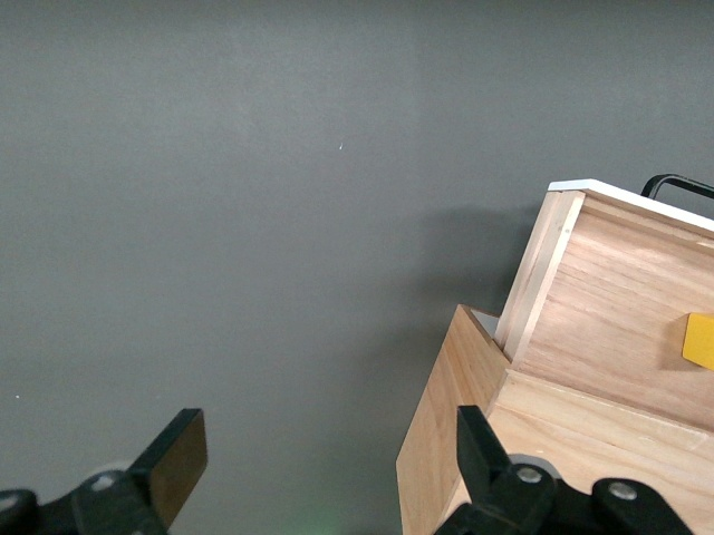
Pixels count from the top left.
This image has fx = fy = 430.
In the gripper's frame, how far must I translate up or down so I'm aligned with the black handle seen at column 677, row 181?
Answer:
up 5 in
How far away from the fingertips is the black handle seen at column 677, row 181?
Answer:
~16 in
